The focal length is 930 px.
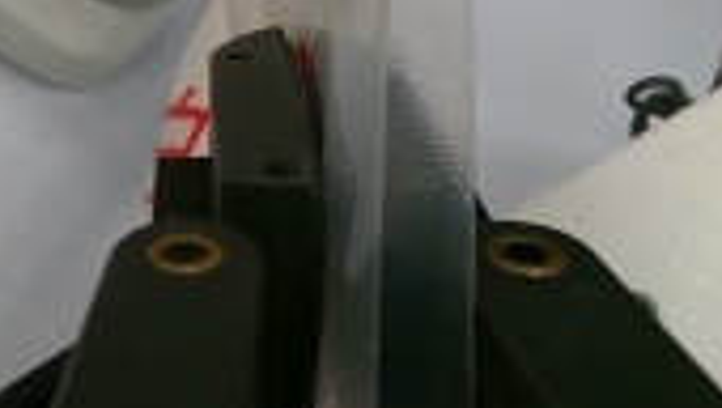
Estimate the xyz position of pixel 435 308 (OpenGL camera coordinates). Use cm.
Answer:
(0.5, -0.8, -7.2)

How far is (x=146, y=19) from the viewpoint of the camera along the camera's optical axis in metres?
0.234

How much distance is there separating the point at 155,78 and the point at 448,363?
0.242 m

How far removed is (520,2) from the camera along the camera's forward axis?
385mm

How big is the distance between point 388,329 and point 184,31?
249mm

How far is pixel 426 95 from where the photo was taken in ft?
0.238

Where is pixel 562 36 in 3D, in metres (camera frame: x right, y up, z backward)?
(0.081, 0.070, -0.393)

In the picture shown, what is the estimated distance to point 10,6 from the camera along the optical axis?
0.774 ft

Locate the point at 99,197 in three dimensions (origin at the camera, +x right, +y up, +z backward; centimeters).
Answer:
(-8.1, 0.2, -27.8)

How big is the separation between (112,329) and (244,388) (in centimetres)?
1.1

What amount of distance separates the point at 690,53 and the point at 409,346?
15.42 inches

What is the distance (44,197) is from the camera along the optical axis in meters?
0.269

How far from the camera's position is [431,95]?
2.86 inches

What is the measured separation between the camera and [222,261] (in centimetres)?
7.5

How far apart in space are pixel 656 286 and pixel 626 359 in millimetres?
48

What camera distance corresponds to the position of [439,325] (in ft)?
0.236

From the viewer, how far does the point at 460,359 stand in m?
0.071
